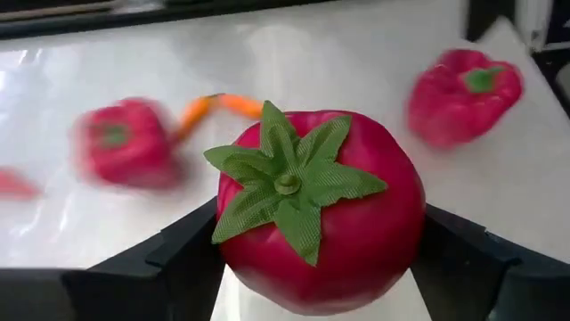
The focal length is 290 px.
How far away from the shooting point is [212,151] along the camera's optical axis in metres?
0.09

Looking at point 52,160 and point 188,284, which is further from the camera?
point 52,160

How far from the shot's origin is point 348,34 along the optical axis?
12.72 inches

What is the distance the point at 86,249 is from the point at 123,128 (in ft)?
0.38

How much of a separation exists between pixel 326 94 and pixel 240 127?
0.09 m

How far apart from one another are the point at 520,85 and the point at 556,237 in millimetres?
121

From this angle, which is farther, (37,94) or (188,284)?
(37,94)

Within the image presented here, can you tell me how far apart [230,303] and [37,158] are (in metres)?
0.24

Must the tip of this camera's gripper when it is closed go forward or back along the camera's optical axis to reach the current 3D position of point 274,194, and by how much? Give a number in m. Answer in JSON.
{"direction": "back", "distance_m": 0.032}

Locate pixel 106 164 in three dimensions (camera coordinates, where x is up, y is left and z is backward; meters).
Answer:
(-0.001, 0.126, -0.199)

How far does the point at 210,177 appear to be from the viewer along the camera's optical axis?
26.0 cm

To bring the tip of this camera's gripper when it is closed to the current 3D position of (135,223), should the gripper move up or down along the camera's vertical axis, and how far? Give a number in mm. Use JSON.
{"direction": "down", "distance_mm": 32}

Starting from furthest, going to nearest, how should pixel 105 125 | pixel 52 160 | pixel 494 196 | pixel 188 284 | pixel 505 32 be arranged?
pixel 505 32 → pixel 52 160 → pixel 494 196 → pixel 105 125 → pixel 188 284

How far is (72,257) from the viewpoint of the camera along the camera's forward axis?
238 millimetres

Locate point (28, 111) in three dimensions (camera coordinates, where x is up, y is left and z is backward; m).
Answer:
(0.056, 0.277, -0.306)

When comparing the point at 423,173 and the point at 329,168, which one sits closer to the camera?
the point at 329,168

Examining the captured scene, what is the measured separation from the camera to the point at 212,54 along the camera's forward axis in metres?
0.32

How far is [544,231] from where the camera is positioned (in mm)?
222

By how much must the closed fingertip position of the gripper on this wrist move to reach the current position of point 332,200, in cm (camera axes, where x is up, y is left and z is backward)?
(1.0, -0.1, 3.8)

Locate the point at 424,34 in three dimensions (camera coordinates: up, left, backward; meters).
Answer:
(0.142, -0.151, -0.315)

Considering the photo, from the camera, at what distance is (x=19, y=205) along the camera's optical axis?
0.26 meters

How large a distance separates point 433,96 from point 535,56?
0.18 meters

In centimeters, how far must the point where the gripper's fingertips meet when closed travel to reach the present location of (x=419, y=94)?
15.5

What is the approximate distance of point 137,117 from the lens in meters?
0.21

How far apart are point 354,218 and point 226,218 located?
0.108ft

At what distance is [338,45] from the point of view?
12.46 inches

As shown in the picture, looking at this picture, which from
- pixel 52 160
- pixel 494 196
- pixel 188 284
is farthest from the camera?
pixel 52 160
